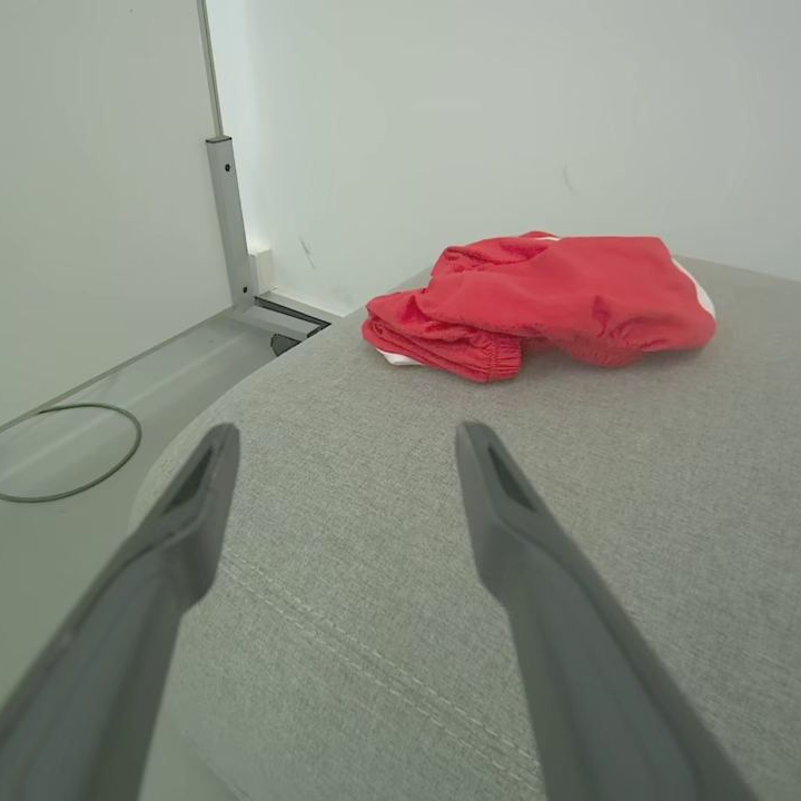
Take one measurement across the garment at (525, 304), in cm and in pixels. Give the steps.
Physical size: about 21.5 cm
Edge pixels: (365, 324), (696, 284)
Apparent size = sqrt((696 - 365)^2 + (324 - 284)^2) = 333 px
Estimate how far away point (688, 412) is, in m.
0.281
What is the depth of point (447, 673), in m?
0.206
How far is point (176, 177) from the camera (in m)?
0.840
